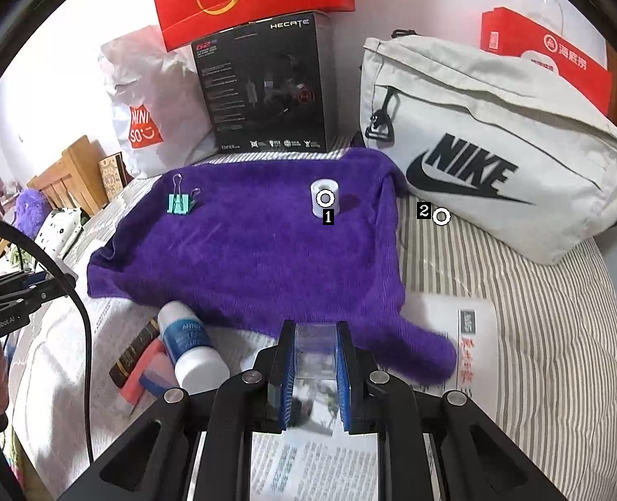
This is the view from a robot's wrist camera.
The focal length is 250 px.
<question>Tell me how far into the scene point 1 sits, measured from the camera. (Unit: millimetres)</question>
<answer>256</answer>
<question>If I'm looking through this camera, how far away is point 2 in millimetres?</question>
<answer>263</answer>
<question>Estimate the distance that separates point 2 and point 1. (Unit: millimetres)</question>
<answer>136</answer>
